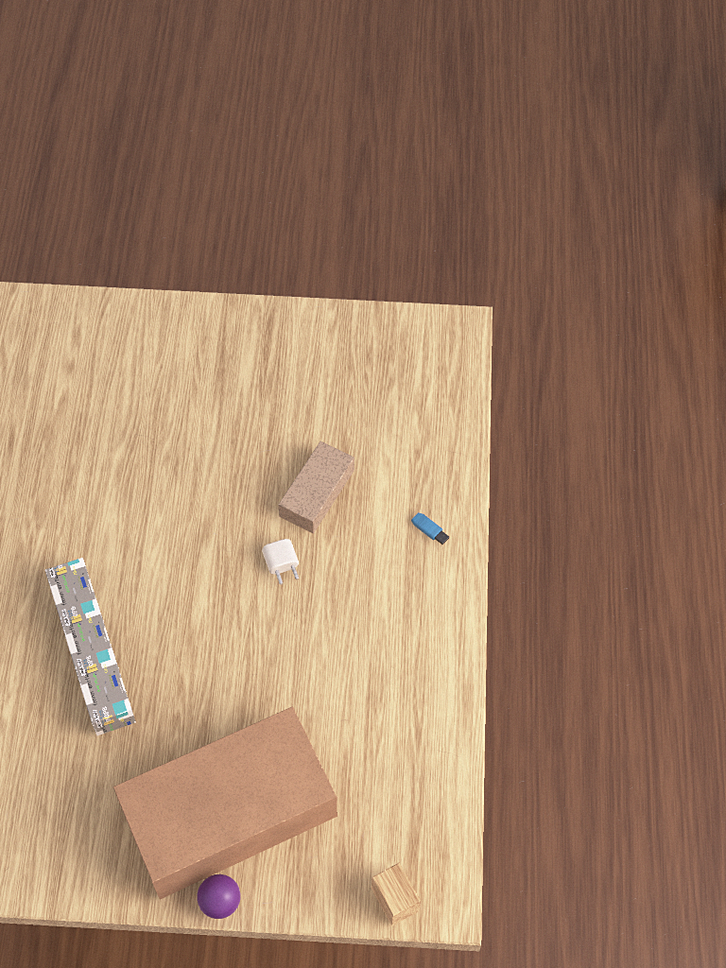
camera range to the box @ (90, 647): 5.3 feet.
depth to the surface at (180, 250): 9.2 feet.
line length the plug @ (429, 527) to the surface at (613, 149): 4.7 feet.
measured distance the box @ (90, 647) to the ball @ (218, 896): 1.0 feet.
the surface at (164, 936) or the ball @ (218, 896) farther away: The surface at (164, 936).
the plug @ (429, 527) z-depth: 5.7 feet.
